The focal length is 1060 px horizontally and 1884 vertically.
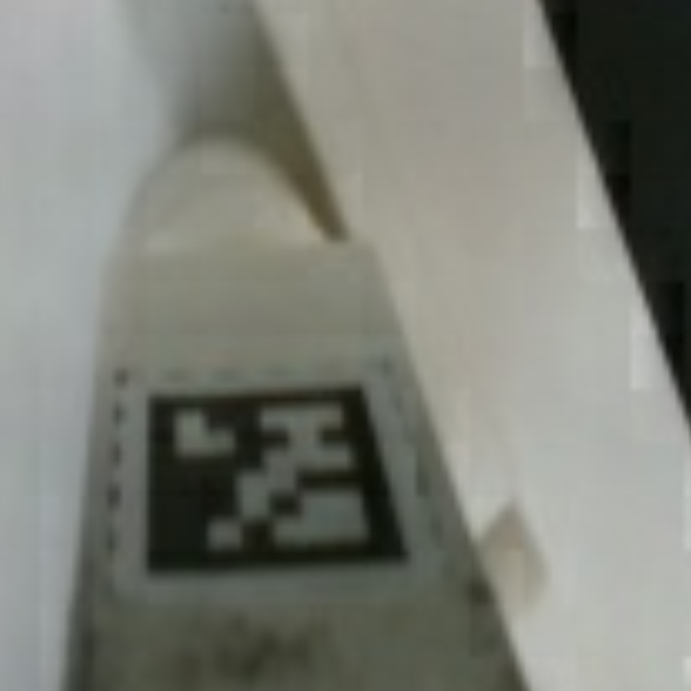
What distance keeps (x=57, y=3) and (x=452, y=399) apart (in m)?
0.062

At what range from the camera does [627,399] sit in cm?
13.7

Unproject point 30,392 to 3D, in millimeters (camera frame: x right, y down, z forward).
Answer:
(-45, 4, 148)

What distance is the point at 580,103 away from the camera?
161 mm

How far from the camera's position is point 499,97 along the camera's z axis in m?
0.129

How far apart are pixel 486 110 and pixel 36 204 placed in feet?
0.205

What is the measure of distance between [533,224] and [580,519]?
0.88 inches

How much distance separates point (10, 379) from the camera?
0.148 meters

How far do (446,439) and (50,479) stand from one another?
5.8cm

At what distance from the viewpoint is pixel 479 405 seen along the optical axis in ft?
0.437

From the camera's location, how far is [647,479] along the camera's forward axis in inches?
5.45

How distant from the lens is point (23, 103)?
143 mm

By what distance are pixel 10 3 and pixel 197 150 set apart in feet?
0.093

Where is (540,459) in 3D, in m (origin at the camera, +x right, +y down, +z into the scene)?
(0.024, 0.008, 0.136)

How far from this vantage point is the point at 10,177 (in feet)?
0.473

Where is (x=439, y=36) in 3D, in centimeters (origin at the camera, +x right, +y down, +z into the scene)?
(1.1, -2.0, 12.6)

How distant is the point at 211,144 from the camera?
0.486 feet
